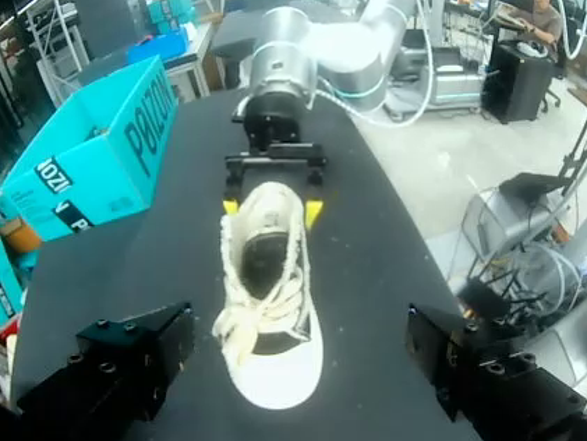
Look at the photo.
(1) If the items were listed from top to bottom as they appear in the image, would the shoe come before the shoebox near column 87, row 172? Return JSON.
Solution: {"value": "no"}
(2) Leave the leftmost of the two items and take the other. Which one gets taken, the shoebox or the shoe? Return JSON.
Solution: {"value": "the shoe"}
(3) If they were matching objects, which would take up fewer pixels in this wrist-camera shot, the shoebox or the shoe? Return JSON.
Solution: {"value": "the shoebox"}
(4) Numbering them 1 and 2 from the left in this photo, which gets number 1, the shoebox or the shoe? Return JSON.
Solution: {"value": "the shoebox"}
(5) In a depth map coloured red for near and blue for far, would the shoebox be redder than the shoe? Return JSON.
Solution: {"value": "no"}
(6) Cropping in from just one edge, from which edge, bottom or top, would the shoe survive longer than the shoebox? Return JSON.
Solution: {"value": "top"}
